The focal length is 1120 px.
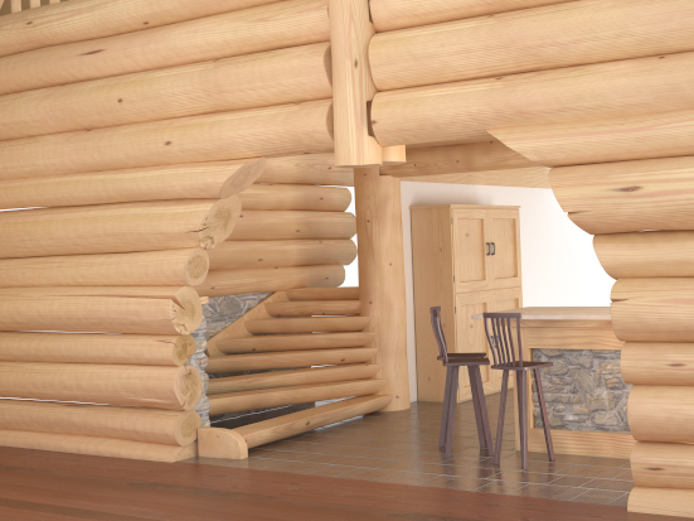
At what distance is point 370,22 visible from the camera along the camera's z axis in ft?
30.1

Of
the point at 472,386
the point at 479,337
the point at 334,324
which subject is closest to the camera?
the point at 472,386

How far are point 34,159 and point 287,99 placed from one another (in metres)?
3.23

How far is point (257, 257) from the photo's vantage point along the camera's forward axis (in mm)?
13263

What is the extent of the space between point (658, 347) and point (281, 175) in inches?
268

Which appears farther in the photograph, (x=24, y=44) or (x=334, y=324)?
(x=334, y=324)

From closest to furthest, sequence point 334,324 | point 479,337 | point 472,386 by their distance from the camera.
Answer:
point 472,386, point 334,324, point 479,337

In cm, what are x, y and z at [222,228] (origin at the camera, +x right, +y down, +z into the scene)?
(-117, -30, 1056)

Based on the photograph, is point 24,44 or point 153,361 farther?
point 24,44

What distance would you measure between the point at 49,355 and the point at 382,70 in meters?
4.81

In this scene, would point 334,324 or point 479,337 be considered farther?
point 479,337

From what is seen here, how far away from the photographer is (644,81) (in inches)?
303

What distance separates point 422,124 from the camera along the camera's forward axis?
8.80 metres

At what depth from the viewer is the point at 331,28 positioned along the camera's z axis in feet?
30.1

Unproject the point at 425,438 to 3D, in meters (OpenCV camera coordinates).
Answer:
(0.78, 1.77, 11.11)

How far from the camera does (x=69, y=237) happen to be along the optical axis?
11299 mm

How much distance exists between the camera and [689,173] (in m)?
7.49

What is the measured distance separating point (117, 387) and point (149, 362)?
45 centimetres

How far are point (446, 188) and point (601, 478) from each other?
6.34 meters

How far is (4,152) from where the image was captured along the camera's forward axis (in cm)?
1179

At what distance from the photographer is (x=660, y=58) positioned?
303 inches

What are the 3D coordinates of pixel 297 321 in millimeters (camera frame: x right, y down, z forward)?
(-573, 710, 13163)

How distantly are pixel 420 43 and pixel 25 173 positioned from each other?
4.91 meters
